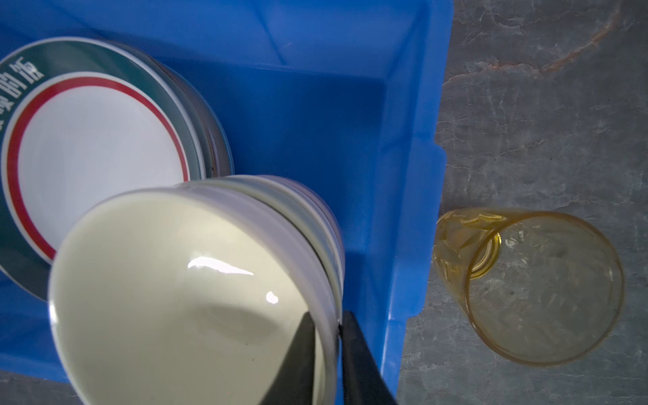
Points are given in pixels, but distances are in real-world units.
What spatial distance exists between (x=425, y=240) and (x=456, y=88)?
0.156 meters

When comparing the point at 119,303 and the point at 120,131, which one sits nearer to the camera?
the point at 119,303

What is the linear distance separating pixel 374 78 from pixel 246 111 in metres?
0.121

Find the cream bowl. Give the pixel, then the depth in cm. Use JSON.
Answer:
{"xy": [183, 280], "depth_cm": 11.9}

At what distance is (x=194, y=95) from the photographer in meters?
0.187

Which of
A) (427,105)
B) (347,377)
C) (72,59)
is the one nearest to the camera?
(347,377)

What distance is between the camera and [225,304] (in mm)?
128

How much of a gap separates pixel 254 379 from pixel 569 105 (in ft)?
1.020

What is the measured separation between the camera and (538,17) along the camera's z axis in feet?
0.648

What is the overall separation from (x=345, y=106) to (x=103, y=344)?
8.24 inches

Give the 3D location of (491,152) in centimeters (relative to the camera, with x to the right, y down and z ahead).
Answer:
(15.0, -3.6, 20.9)

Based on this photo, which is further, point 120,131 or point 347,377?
point 120,131

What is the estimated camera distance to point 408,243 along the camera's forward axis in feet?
0.402

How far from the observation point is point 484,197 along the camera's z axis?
0.212m

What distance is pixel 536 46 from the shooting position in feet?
0.654

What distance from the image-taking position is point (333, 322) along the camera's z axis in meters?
0.079

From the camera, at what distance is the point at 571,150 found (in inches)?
8.02

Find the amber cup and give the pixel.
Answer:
(544, 287)

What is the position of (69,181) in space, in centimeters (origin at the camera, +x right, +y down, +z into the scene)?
(-22.3, -1.1, 19.6)
